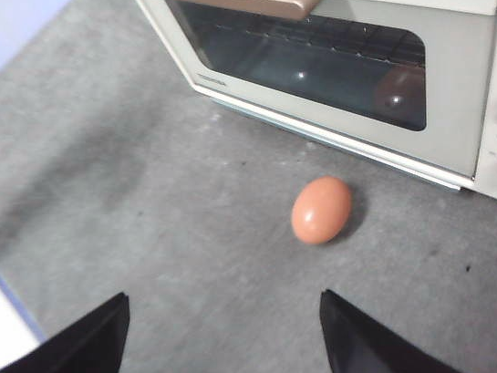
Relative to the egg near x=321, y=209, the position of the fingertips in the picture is lower.
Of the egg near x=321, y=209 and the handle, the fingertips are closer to the handle.
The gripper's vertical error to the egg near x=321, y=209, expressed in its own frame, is 4.6 cm down.
